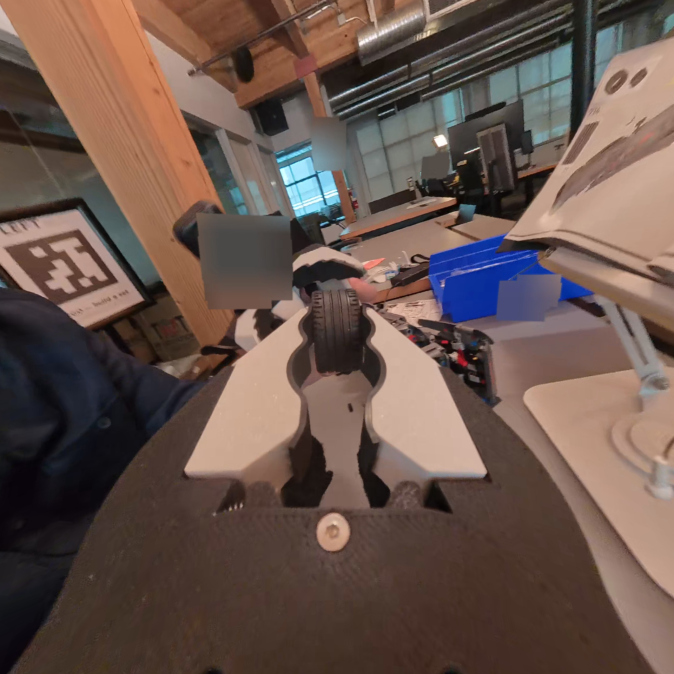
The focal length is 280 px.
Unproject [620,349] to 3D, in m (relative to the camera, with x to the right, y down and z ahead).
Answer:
(0.373, 0.016, 0.372)

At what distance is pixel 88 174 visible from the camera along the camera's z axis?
216.2 centimetres

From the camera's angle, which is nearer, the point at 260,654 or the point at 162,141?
the point at 260,654

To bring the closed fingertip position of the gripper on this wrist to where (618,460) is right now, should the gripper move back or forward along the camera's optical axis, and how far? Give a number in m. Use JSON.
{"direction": "forward", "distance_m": 0.101}

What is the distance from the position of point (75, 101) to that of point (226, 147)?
405.5 cm

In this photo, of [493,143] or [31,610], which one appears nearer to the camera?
[31,610]

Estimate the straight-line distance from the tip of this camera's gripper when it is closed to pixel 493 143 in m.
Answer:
1.781

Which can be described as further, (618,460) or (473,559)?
(618,460)

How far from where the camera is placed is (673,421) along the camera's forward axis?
260 mm

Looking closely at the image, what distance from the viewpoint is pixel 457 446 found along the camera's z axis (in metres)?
0.068

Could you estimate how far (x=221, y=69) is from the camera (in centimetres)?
400.9

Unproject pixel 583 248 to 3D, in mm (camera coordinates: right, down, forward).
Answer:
(192, -69, 220)

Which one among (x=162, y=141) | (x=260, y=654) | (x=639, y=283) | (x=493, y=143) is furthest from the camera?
(x=493, y=143)

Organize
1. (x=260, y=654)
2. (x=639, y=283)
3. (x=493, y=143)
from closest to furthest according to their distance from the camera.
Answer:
(x=260, y=654) < (x=639, y=283) < (x=493, y=143)

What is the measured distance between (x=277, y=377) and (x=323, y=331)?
45 millimetres

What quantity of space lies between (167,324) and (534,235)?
10.696 feet

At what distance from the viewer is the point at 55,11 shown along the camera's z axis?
0.528m

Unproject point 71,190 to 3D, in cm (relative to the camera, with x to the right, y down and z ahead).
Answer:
(-188.7, -104.5, 201.2)

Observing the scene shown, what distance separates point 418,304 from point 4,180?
2.447 m

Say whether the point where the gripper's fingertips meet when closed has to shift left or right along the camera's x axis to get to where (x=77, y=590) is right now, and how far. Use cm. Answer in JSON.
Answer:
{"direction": "left", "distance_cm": 4.2}

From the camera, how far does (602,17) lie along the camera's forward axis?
4.614 metres

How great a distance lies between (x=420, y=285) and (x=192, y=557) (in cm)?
79.5

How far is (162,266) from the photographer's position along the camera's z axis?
734 millimetres

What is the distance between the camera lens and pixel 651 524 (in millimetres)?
209

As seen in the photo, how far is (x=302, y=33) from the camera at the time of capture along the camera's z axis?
13.001ft

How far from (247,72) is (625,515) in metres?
5.828

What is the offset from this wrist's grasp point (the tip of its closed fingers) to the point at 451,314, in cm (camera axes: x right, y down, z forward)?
(22.8, -2.9, 41.0)
